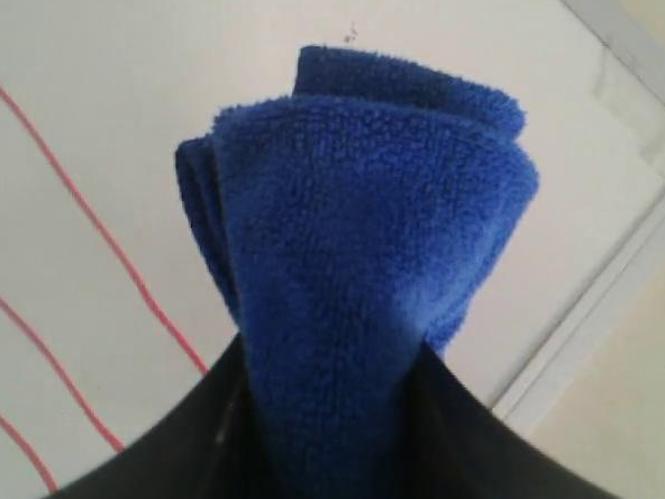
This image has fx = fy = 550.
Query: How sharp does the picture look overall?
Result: It's rather soft and a bit blurry, especially along the bottom edge.
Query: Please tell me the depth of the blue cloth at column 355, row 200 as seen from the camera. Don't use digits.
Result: eighty-six millimetres
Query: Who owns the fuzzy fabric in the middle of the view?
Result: I can't tell from the photo who owns it.
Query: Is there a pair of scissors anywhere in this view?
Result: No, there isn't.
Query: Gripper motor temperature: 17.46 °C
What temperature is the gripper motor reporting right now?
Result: 17.46 °C
